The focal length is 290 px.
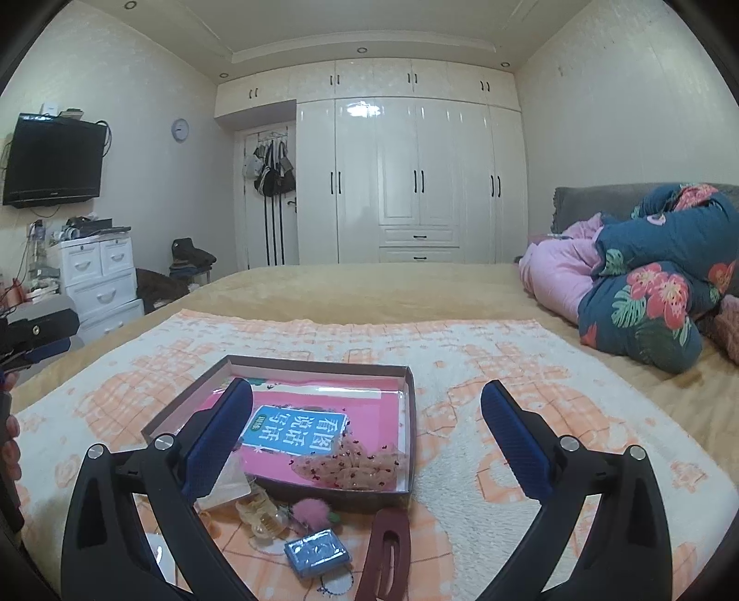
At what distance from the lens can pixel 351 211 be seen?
261.2 cm

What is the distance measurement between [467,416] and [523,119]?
3207 millimetres

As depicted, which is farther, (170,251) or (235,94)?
(235,94)

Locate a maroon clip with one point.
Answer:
(386, 550)

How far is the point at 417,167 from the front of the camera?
2460 mm

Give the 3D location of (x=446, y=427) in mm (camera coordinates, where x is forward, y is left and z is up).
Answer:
(312, -97, -149)

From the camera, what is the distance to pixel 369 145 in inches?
95.58

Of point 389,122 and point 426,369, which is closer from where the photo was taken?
point 426,369

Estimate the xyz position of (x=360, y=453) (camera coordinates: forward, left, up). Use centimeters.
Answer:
(25.3, 0.6, -14.7)

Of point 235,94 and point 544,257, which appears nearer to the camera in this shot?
point 544,257

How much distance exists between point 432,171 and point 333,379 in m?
2.56

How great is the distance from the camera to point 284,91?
225.4 centimetres

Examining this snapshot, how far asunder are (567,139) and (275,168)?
9.966 feet

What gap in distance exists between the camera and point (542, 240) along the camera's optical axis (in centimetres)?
90.5

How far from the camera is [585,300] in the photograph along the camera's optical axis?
54.1cm

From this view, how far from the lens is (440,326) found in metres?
0.66

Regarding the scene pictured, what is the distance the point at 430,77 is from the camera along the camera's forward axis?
216.8 centimetres

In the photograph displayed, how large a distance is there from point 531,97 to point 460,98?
75.9 centimetres
